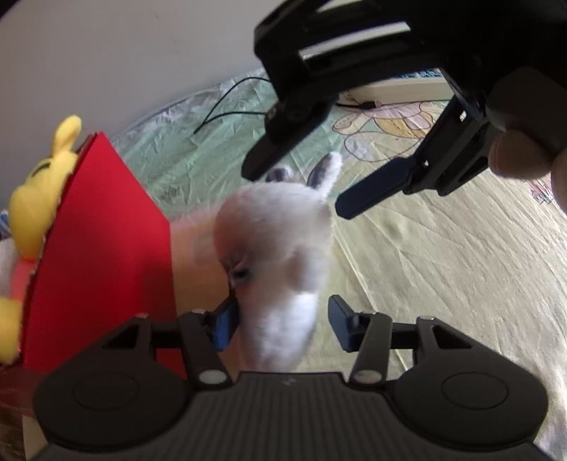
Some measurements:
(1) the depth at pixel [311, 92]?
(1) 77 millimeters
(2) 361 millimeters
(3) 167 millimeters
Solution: 1
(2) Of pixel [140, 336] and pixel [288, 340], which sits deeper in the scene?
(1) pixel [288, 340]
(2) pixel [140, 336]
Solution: 1
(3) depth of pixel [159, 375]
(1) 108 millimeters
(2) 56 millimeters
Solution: 2
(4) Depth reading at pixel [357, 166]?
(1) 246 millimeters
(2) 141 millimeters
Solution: 1
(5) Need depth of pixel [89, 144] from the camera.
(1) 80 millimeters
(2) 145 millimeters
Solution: 2
